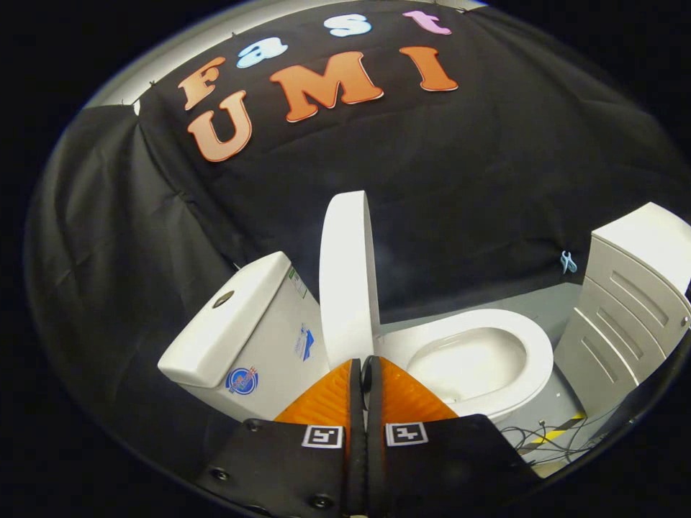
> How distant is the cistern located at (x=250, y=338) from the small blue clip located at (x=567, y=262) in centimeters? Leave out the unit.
153.3
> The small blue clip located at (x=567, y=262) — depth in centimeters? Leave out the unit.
90.3
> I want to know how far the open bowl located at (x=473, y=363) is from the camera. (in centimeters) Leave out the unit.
48.4
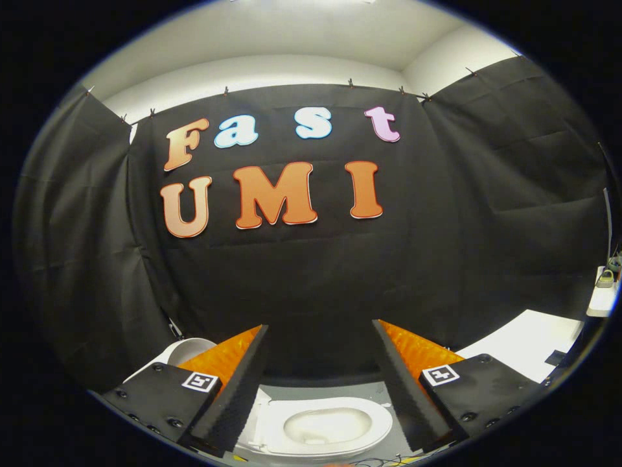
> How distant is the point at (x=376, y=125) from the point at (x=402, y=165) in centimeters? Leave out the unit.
34.7
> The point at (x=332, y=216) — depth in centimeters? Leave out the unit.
103.9
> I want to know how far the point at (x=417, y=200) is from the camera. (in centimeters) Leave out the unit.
109.2
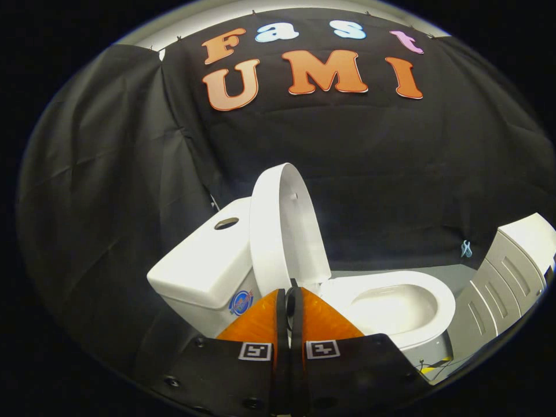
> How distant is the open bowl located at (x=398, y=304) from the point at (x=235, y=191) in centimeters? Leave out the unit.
104.2
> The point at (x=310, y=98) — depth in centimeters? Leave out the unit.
77.4
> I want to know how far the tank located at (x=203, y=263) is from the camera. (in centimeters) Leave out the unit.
22.8
